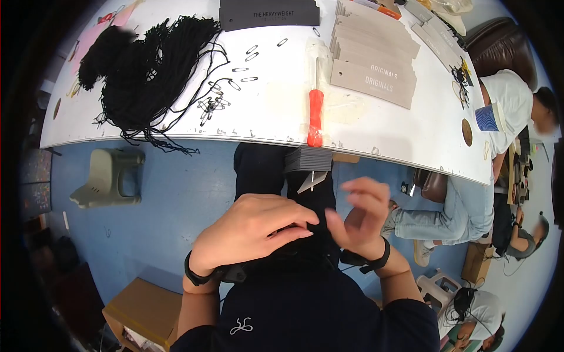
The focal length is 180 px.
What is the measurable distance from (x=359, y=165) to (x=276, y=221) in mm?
864

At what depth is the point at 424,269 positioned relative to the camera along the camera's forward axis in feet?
4.185

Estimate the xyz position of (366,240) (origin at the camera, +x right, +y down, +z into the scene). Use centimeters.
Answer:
(8.6, 6.7, 19.1)

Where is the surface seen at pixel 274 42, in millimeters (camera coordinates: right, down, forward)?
(-22, -173, 171)

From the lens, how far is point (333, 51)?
0.175 metres

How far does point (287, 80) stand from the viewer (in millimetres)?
177

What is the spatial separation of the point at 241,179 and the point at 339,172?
0.617 meters

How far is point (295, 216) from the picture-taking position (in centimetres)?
16.7

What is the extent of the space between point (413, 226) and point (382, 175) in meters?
0.353

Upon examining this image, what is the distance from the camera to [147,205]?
0.776 m

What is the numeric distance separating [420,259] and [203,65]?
4.456 feet

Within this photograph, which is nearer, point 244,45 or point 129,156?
point 244,45

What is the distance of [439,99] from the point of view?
0.214 metres

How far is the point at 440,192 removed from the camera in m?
0.618

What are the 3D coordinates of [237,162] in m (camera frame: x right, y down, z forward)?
(-0.155, -0.060, 0.499)

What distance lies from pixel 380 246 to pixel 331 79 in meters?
0.280

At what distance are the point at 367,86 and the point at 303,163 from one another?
129 mm

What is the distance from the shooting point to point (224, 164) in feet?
2.860

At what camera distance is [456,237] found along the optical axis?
0.581 meters
